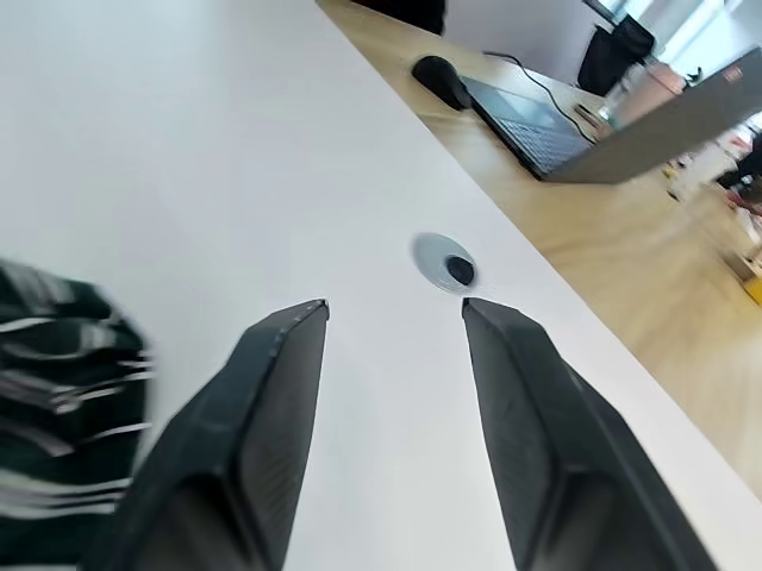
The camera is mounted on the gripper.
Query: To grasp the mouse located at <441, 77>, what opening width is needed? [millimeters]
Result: 45 millimeters
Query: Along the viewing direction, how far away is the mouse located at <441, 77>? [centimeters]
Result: 48.8 centimeters
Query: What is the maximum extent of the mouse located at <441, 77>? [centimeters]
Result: 9.0 centimeters
